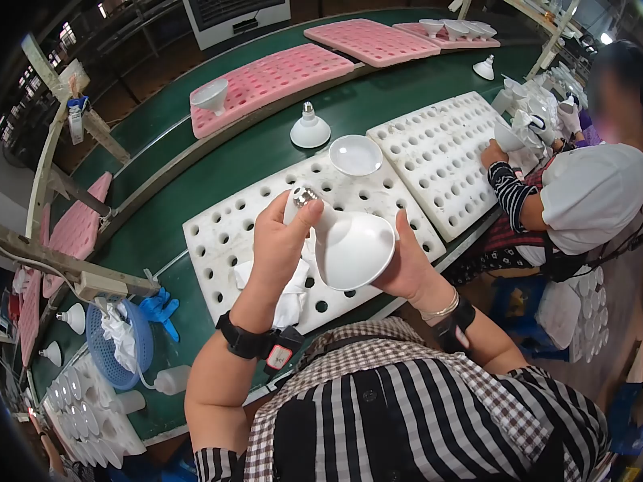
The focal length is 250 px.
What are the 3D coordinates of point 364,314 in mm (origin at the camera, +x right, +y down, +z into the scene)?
(95, 163, 527)

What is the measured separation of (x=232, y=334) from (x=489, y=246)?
0.721 metres

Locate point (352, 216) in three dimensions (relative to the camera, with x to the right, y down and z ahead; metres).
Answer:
(0.037, -0.029, 0.294)

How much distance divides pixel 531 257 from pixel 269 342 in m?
0.661

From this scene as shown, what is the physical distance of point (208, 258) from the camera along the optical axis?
1.789 feet

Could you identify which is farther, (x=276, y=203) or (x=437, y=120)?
(x=437, y=120)

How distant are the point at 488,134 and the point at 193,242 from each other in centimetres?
93.7

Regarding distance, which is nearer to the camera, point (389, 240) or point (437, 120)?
point (389, 240)

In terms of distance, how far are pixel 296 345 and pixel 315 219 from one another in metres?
0.153

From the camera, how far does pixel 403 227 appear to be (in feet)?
0.930

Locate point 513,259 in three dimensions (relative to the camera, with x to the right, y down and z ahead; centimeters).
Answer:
(56.5, 5.6, 56.7)

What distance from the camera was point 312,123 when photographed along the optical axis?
616 mm

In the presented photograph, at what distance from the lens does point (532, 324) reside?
2.469ft

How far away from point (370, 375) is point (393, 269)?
15.1 centimetres

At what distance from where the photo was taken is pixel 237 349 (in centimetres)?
25.9

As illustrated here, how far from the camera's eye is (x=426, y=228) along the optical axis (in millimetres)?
539

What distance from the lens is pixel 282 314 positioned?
1.536 feet

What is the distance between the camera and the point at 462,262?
874 millimetres

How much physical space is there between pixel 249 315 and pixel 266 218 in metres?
0.110

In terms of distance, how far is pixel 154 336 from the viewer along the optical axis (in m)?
0.534
